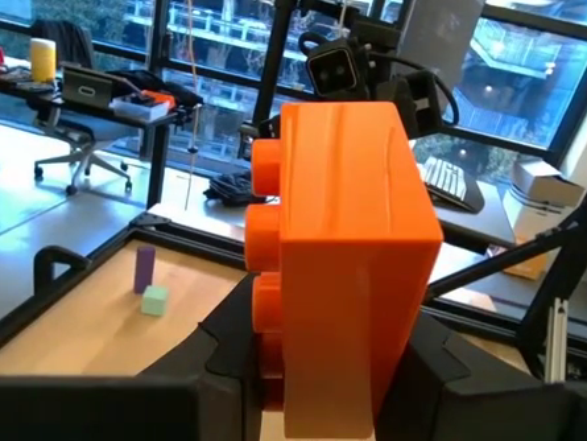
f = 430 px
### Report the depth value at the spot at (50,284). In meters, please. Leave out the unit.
0.588

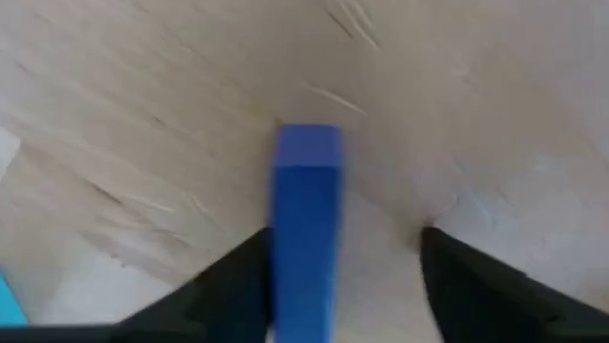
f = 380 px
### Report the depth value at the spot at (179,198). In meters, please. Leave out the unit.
0.104

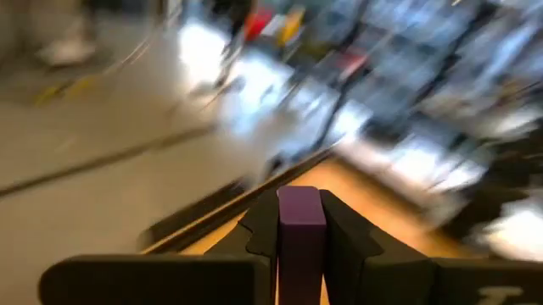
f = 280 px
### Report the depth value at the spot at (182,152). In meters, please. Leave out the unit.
2.103

